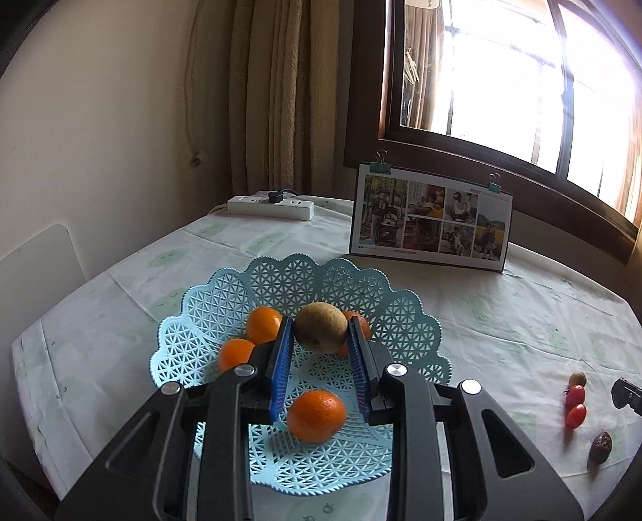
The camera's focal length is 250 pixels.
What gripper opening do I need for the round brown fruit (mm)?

26 millimeters

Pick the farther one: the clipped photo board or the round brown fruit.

the clipped photo board

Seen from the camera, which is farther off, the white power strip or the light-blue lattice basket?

the white power strip

